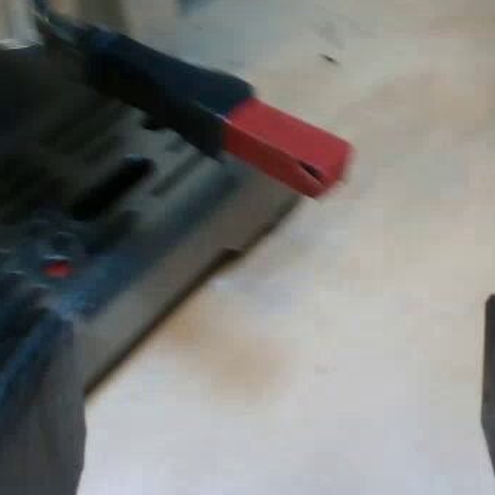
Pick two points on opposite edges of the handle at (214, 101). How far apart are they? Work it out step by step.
Real size ≈ 3.1 cm
Endpoints: (194, 143), (228, 74)
Size in pixels = √((228 - 194)² + (143 - 74)²) = 77 px
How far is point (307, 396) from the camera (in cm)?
40.9
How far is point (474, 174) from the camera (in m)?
0.53
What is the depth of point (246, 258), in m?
0.48
